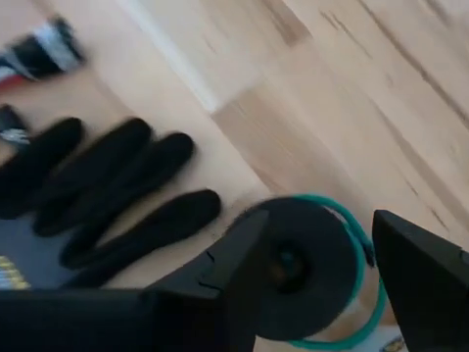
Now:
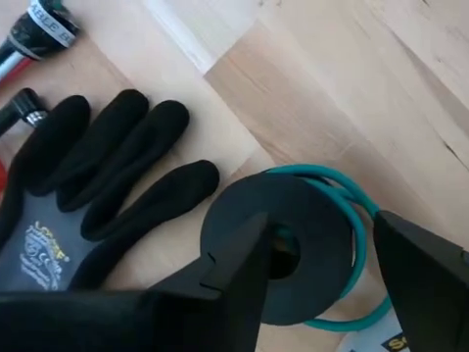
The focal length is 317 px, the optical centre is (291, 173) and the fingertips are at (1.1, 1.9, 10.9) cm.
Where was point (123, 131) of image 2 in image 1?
[126, 156]
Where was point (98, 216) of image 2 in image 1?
[82, 241]
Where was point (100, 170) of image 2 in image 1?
[84, 194]
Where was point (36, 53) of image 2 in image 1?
[31, 73]
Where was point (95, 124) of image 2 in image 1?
[93, 146]
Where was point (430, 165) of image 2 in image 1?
[400, 202]
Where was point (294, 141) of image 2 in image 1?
[289, 175]
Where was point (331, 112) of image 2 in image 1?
[321, 154]
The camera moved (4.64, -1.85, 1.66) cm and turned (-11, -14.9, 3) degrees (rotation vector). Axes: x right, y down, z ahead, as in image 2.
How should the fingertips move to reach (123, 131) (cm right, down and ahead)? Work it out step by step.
In image 1: (126, 156)
Lens distortion: small
With the camera's turn undone = (126, 156) rotated by (11, 14.9, -3) degrees = (215, 104)
Disparity in x = 215 − 123 = 92 px
Pixels from centre = 215 − 291 = -76 px
Depth = (focal length × move right − pixels from centre × move ahead) ÷ disparity = (317 × 4.64 − (-76) × 1.66) ÷ 92 = (1470.88 − (-126.16)) ÷ 92 = 1597.04 ÷ 92 = 17.4 cm
Right of the camera = (x − centre x) × depth ÷ focal length = (123 − 291) × 17.4 ÷ 317 = -9.2 cm
Down from the camera = (y − centre y) × depth ÷ focal length = (131 − 173) × 17.4 ÷ 317 = -2.3 cm
From the fingertips = (right, down, depth) − fingertips = (-9.2, -2.3, 17.4) − (1.1, 1.9, 10.9) = (-10.3, -4.2, 6.5) cm
Between the fingers? no
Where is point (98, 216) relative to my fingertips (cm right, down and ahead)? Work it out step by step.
In image 1: (82, 241)
Lens distortion: small
With the camera's turn undone = (82, 241) rotated by (11, 14.9, -3) degrees = (190, 182)
Disparity in x = 190 − 98 = 92 px
Pixels from centre = 190 − 291 = -101 px
Depth = (focal length × move right − pixels from centre × move ahead) ÷ disparity = (317 × 4.64 − (-101) × 1.66) ÷ 92 = (1470.88 − (-167.66)) ÷ 92 = 1638.54 ÷ 92 = 17.8 cm
Right of the camera ≈ -11.0 cm
Down from the camera ≈ 2.4 cm
From the fingertips = (right, down, depth) − fingertips = (-11.0, 2.4, 17.8) − (1.1, 1.9, 10.9) = (-12.1, 0.5, 6.9) cm
Between the fingers? no
